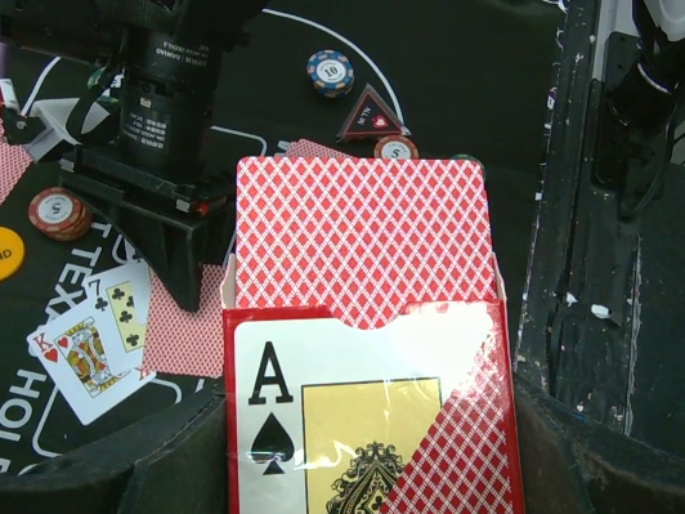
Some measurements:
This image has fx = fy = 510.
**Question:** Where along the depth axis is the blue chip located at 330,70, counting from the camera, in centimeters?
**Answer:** Somewhere near 47.3 centimeters.

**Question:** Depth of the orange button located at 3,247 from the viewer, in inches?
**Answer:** The camera is 16.1 inches from the orange button located at 3,247.

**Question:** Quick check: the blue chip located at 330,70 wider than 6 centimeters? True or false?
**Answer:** false

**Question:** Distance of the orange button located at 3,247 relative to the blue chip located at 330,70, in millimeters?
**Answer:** They're about 322 millimeters apart.

